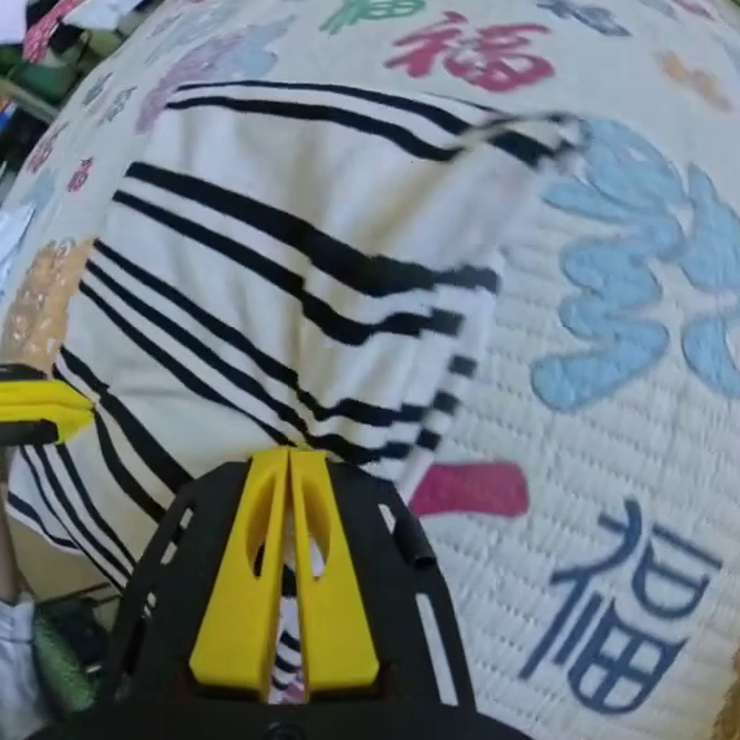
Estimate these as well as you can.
(1) What's the camera depth reading for the surface at (435, 405)?
Solution: It's 13.4 cm away.
(2) Give the depth of the surface at (512, 534) relative to the camera.
Solution: Looks like 12.1 cm.
(3) Which is closer to where the photo was taken from, the surface at (582, 674) or the surface at (231, 609)?
Solution: The surface at (231, 609) is nearer.
